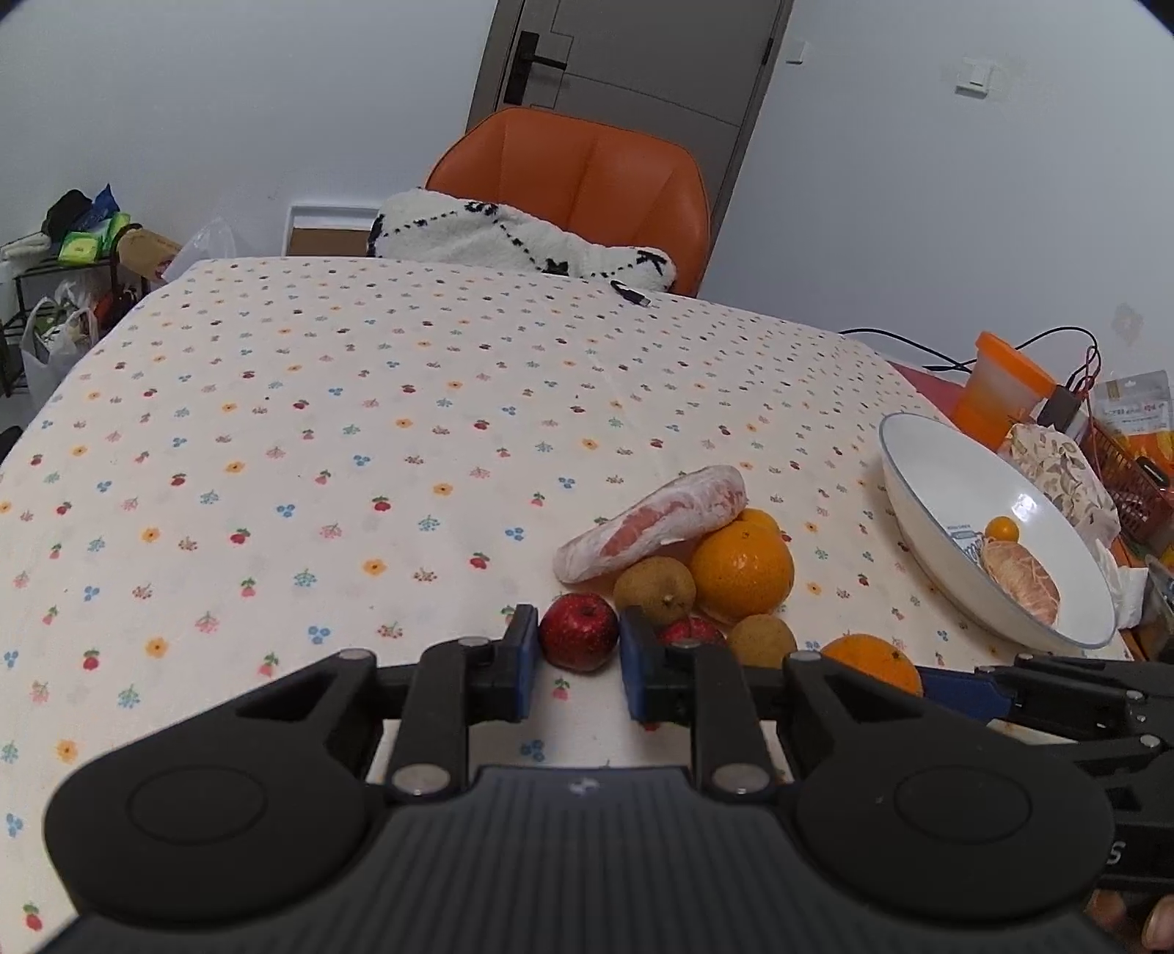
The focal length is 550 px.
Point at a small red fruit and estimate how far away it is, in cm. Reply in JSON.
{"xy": [578, 631], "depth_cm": 15.3}
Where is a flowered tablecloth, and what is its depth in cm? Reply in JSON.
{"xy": [295, 441], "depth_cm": 21.4}
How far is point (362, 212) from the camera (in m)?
1.367
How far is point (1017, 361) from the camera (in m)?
0.394
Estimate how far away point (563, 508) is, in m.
0.224
